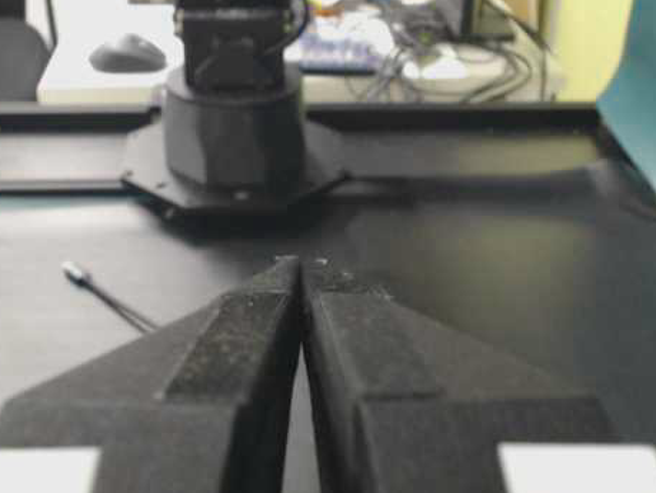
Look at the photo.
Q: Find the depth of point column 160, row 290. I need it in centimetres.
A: Roughly 57.6 cm.
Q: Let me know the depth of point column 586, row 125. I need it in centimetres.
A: Roughly 82.6 cm.
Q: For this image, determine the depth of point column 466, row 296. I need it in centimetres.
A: Roughly 58.3 cm.
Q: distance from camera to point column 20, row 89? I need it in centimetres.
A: Roughly 159.0 cm.
